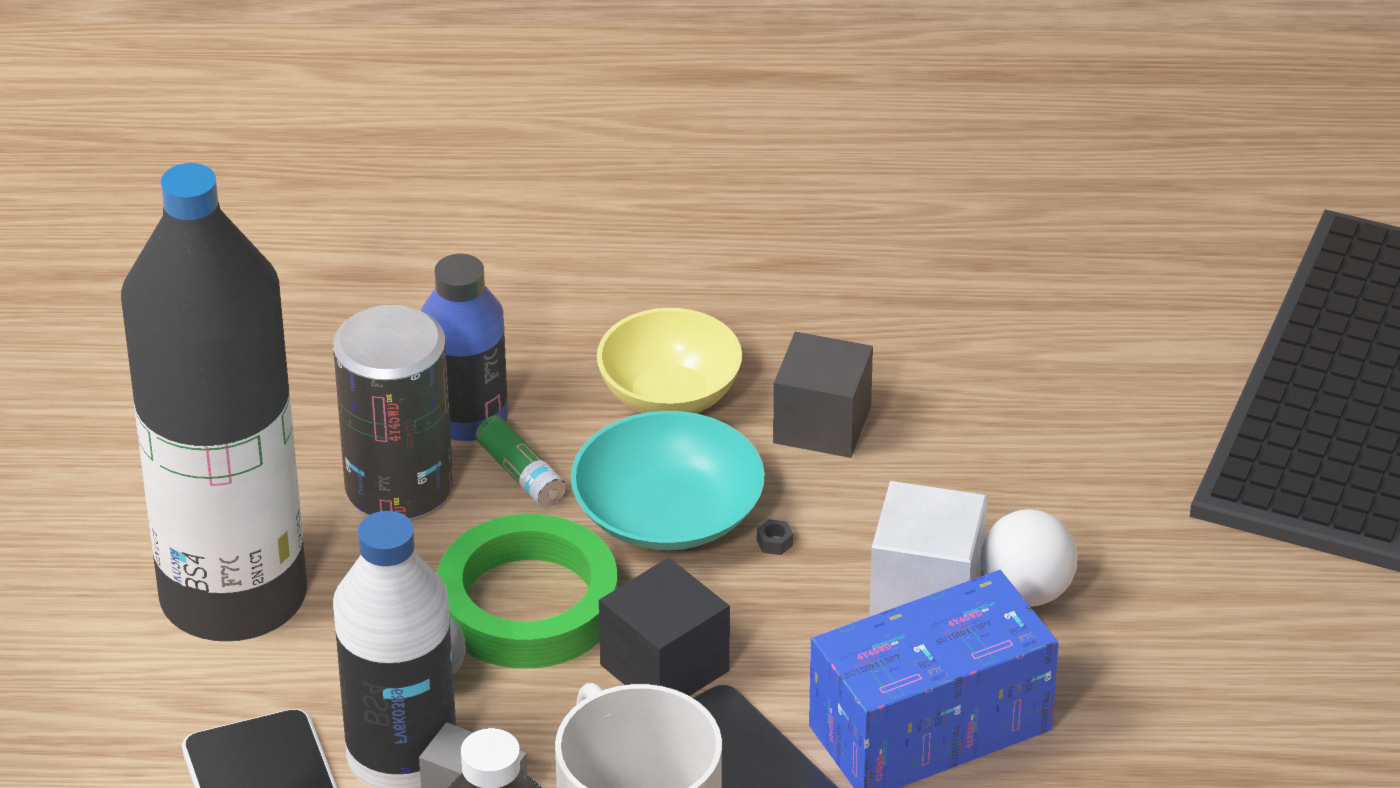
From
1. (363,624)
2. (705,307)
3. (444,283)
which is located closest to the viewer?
(363,624)

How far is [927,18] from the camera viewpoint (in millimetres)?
2879

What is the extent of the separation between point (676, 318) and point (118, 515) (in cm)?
36.9

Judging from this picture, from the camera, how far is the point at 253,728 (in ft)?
7.80

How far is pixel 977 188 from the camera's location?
2754 millimetres

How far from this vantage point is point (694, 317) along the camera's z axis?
2.61 metres

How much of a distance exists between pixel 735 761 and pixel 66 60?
31.72 inches

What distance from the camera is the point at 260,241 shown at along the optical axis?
8.909 ft

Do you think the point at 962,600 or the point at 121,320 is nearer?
the point at 962,600

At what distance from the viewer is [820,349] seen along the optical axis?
2.56 metres

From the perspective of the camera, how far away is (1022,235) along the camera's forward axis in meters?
2.72

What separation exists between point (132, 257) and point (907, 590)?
1.948ft

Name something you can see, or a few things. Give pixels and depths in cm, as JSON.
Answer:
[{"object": "bowl", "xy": [667, 479], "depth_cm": 253.9}, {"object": "box", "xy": [932, 683], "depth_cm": 231.4}]

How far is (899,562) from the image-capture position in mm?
2421

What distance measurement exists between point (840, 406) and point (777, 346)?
116 mm

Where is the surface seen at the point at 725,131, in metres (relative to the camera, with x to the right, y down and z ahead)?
(0.017, -0.176, 2.800)

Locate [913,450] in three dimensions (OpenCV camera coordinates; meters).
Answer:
(0.131, 0.035, 2.564)

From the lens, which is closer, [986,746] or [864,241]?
[986,746]
